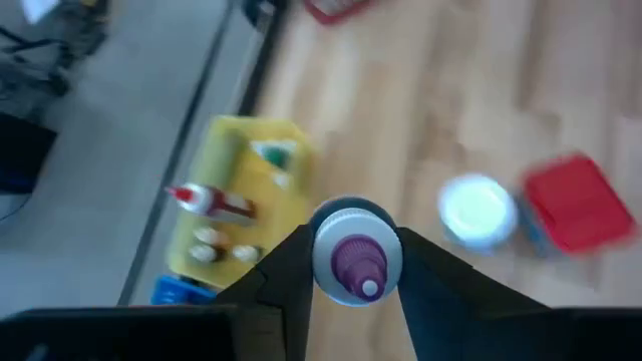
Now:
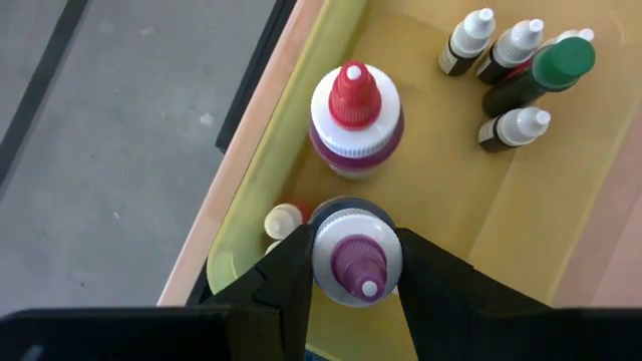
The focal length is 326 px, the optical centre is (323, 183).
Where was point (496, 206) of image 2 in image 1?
[299, 219]
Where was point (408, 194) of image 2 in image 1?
[263, 222]
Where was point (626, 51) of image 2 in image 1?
[347, 135]
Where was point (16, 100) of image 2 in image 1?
[141, 228]
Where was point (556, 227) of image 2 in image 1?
hidden
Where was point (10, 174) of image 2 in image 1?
[137, 282]
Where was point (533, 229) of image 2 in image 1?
hidden
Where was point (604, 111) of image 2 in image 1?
[341, 164]
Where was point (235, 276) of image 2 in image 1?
[176, 260]
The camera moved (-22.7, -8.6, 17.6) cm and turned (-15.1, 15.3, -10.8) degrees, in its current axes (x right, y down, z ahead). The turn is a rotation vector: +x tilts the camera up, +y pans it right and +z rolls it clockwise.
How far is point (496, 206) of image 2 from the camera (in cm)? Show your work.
Same point in image 1: (299, 219)
Lens distortion: small
Corrected for the turn = (299, 219) rotated by (15.1, -15.3, 10.8) degrees = (208, 118)
Shift in x = 208 − 496 = -288 px
Pixels from centre = 208 − 323 = -115 px
Depth = (focal length × move right − pixels from centre × move ahead) ÷ shift = (326 × (-22.7) − (-115) × 17.6) ÷ (-288) = (-7400.2 − (-2024)) ÷ (-288) = -5376.2 ÷ (-288) = 18.7 cm
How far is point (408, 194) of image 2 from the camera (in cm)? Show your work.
Same point in image 1: (263, 222)
Lens distortion: small
Corrected for the turn = (263, 222) rotated by (15.1, -15.3, 10.8) degrees = (166, 113)
Shift in x = 166 − 408 = -242 px
Pixels from centre = 166 − 323 = -157 px
Depth = (focal length × move right − pixels from centre × move ahead) ÷ shift = (326 × (-22.7) − (-157) × 17.6) ÷ (-242) = (-7400.2 − (-2763.2)) ÷ (-242) = -4637 ÷ (-242) = 19.2 cm
